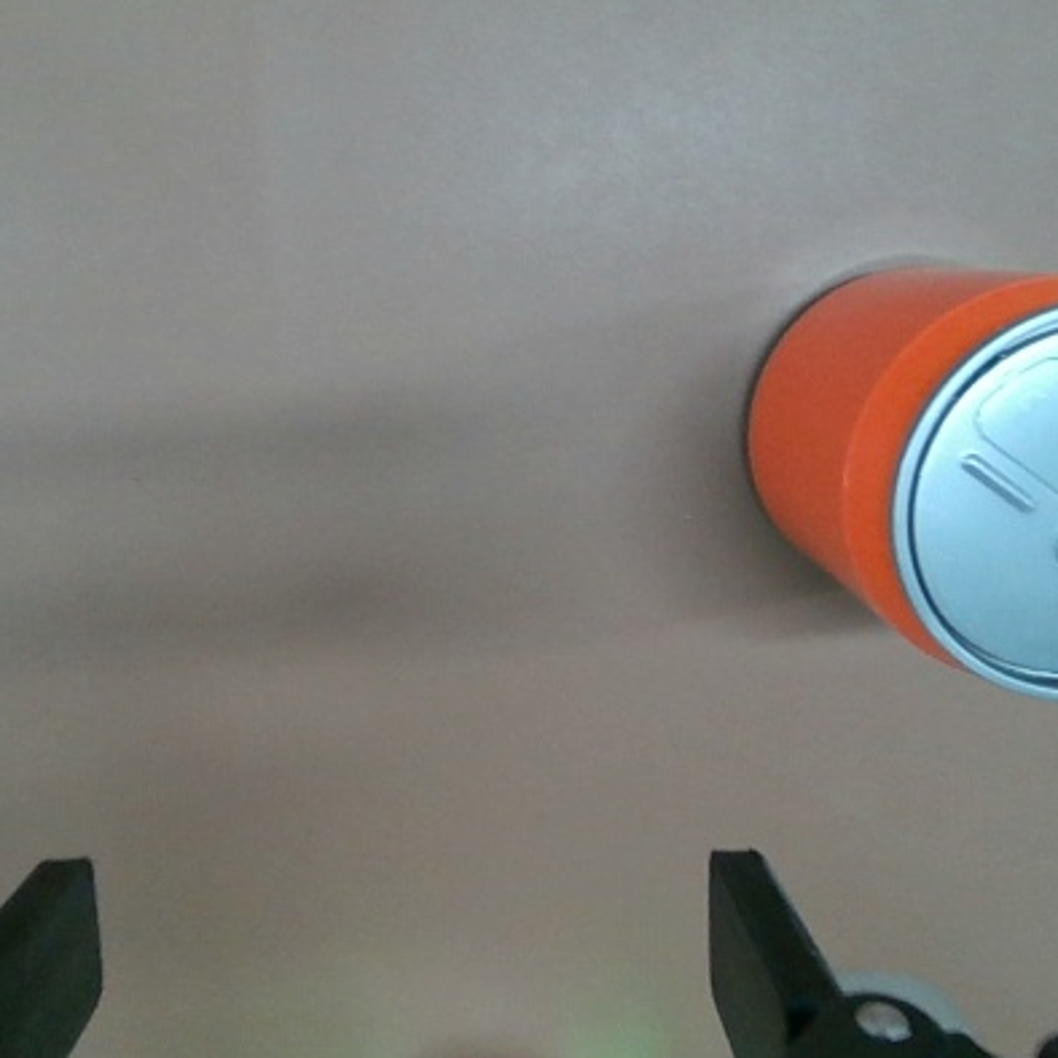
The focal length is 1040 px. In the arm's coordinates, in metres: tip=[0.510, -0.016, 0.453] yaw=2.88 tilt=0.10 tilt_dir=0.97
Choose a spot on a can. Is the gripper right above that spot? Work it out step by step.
Can: at (1048, 471)
Spot straight below the gripper: (473, 427)
Error right in the image ≈ 0.233 m
Error up in the image ≈ 0.012 m, after correcting for the viewing angle (in raw pixels, the point is below the landing spot)
Image right, in the arm's axes = (cos(yaw), sin(yaw)) = (cos(2.88), sin(2.88)) = (-0.966, 0.259)
Image up, in the arm's axes = (-sin(yaw), cos(yaw)) = (-0.259, -0.966)
Move = error right * image right + error up * image up = 0.233 * (-0.966, 0.259) + 0.012 * (-0.259, -0.966) = (-0.228, 0.049) m
Target = tip + move = (0.510, -0.016) + (-0.228, 0.049) = (0.282, 0.033) m
Distance to move = sqrt((-0.228)^2 + 0.049^2) = 0.233 m
Lined up (within 0.02 m)? 0.233 >= 0.02, so no
